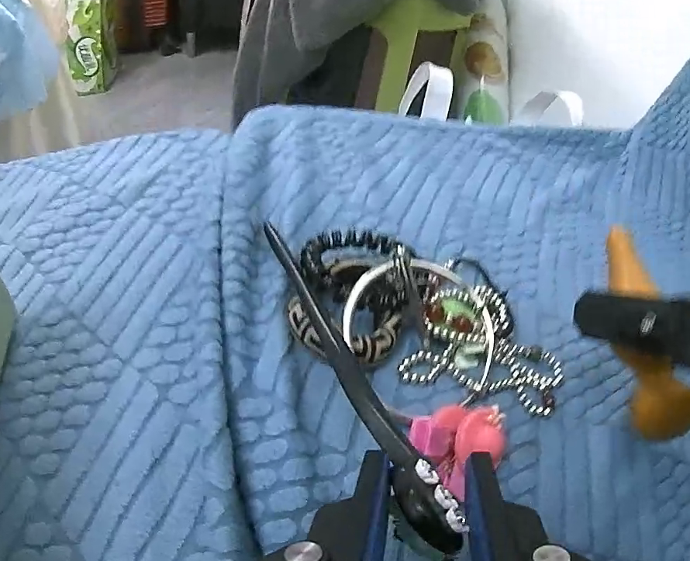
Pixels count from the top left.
**Question:** What distance separates the pink charm at (470, 434) from the camera?
**Answer:** 15.2 cm

**Question:** Depth-wise, which is further back, the point at (256, 353) or the black hair clip at (353, 368)?
**Answer:** the point at (256, 353)

**Question:** Determine whether the point at (491, 154) is located at a distance greater than 70 cm from the camera.
**Answer:** no

**Question:** What's the distance to the point at (430, 393) from the camera position?
**Answer:** 18.4 cm

